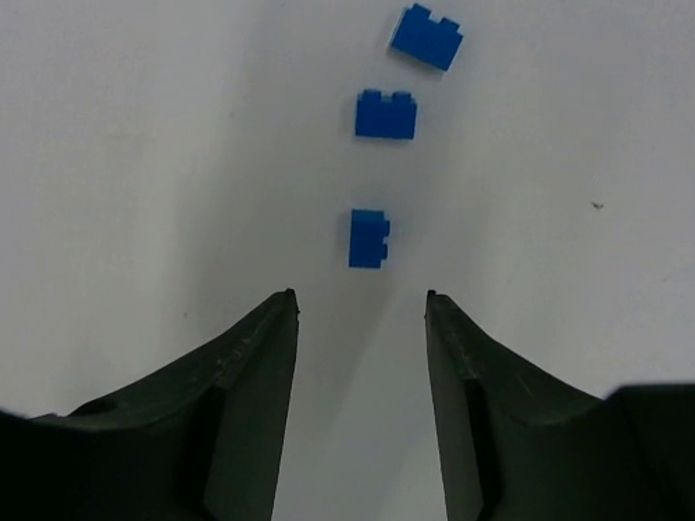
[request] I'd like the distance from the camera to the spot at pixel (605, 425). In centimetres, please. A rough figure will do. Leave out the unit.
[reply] 4
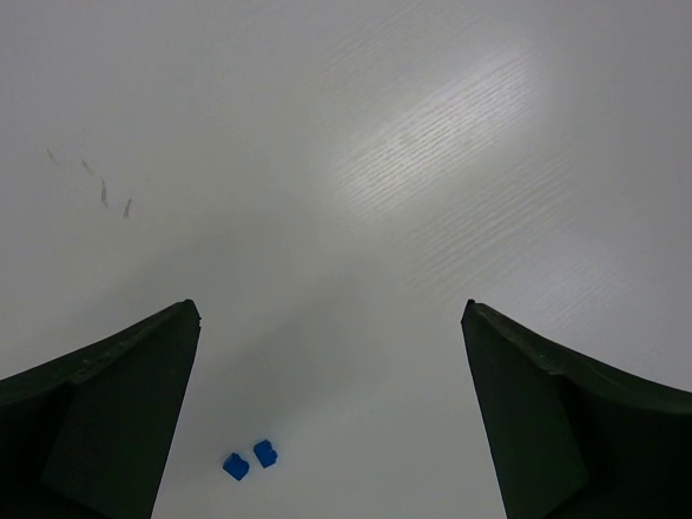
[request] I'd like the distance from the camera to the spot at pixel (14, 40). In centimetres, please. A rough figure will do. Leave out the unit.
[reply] 29
